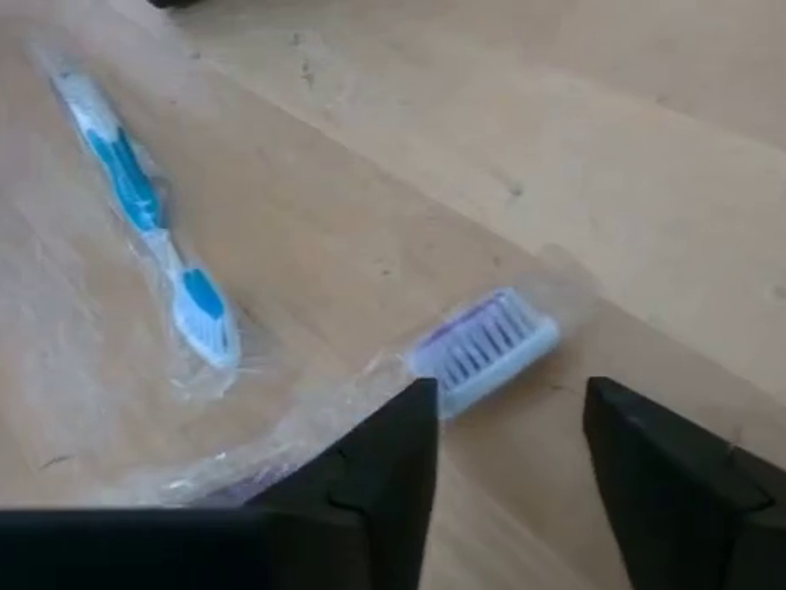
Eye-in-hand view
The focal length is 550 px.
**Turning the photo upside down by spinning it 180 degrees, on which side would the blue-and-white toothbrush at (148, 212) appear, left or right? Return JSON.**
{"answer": "right"}

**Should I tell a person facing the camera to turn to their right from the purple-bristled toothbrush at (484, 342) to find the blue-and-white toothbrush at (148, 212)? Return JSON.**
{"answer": "yes"}

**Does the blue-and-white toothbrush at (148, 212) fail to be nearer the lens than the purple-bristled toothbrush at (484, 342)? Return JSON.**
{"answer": "yes"}

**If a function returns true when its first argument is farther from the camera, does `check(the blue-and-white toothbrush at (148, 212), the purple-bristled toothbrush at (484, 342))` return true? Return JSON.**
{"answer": "yes"}

